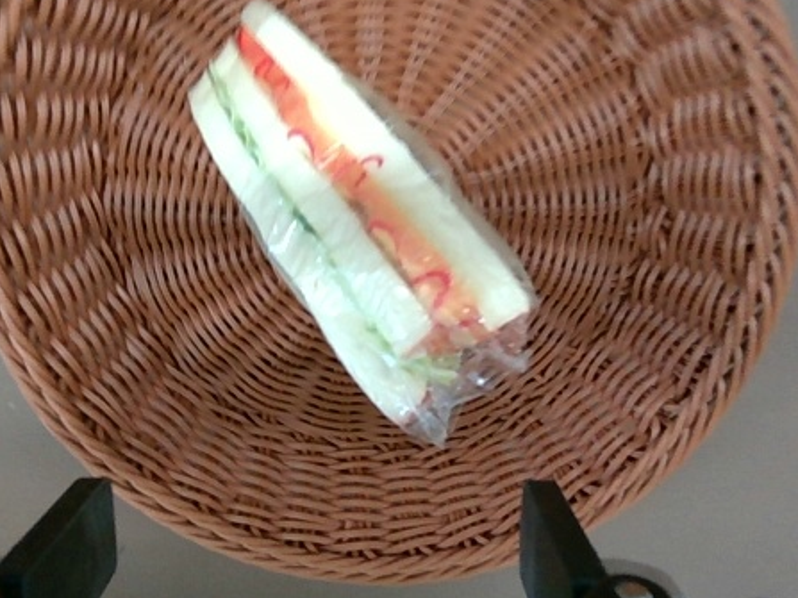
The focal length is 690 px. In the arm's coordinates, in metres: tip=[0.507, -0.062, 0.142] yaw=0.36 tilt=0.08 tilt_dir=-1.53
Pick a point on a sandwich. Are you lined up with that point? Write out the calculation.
Sandwich: pixel (361, 241)
Where the gripper would land: (352, 307)
Offset right in the picture: about 0.009 m
Offset up in the picture: about 0.052 m
Picture right, in the arm's axes = (cos(yaw), sin(yaw)) = (cos(0.36), sin(0.36)) = (0.936, 0.352)
Picture up, in the arm's axes = (-sin(yaw), cos(yaw)) = (-0.352, 0.936)
Move = offset right * picture right + offset up * picture up = 0.009 * (0.936, 0.352) + 0.052 * (-0.352, 0.936) = (-0.010, 0.052) m
New position = tip + move = (0.507, -0.062) + (-0.010, 0.052) = (0.497, -0.010) m
Length of the move = sqrt((-0.010)^2 + 0.052^2) = 0.053 m
Lined up (within 0.02 m)? 0.053 >= 0.02, so no
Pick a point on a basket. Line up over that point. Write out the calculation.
Basket: pixel (638, 188)
Where the gripper would land: (352, 307)
Offset right in the picture: about 0.115 m
Offset up in the picture: about 0.054 m
Picture right, in the arm's axes = (cos(yaw), sin(yaw)) = (cos(0.36), sin(0.36)) = (0.936, 0.352)
Picture up, in the arm's axes = (-sin(yaw), cos(yaw)) = (-0.352, 0.936)
Move = offset right * picture right + offset up * picture up = 0.115 * (0.936, 0.352) + 0.054 * (-0.352, 0.936) = (0.089, 0.091) m
New position = tip + move = (0.507, -0.062) + (0.089, 0.091) = (0.596, 0.029) m
Length of the move = sqrt(0.089^2 + 0.091^2) = 0.127 m
Lined up already (within 0.02 m)? 0.127 >= 0.02, so no
